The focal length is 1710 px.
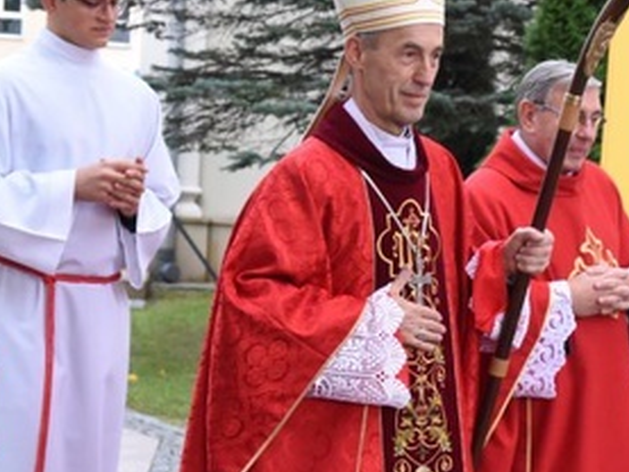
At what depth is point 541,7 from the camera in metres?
12.2

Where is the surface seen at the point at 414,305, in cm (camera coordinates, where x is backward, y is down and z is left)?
(-430, 17, -25)

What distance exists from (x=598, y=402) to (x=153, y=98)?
1.74m

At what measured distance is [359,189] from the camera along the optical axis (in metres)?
4.38

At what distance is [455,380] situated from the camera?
14.8ft

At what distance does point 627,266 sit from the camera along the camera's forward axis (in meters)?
5.72

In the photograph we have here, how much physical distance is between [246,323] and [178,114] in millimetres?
11666

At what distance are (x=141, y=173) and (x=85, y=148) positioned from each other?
241 millimetres

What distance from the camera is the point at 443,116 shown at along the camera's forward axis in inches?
576

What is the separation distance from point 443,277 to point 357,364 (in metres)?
0.47

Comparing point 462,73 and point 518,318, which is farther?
point 462,73

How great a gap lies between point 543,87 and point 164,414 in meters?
7.80

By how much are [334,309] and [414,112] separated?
1.83 ft

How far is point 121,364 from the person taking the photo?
538cm

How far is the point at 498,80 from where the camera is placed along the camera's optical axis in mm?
15567

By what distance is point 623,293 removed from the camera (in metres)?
5.38

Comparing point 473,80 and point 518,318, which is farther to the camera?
point 473,80

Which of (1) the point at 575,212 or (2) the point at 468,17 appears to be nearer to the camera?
(1) the point at 575,212

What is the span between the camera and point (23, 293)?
17.2 ft

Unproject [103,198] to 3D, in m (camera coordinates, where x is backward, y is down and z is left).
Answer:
(-5.17, -0.11, 0.63)

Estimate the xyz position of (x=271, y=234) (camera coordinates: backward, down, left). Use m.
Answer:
(-4.26, 0.00, 0.11)
